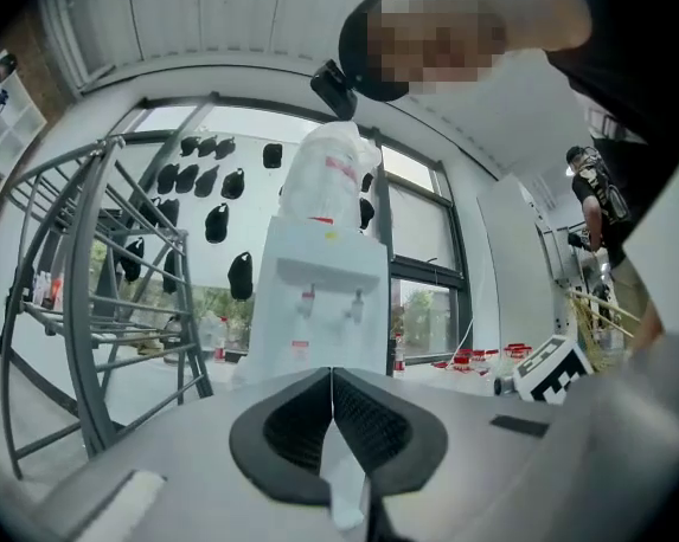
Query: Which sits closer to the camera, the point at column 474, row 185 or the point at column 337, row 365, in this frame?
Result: the point at column 337, row 365
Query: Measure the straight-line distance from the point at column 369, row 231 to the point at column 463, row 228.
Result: ~1.04 meters
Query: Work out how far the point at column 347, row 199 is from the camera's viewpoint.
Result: ~0.51 meters
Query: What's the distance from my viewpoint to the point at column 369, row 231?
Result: ~1.26 meters
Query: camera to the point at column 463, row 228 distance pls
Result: ~1.54 meters
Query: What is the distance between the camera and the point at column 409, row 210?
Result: ~1.46 meters
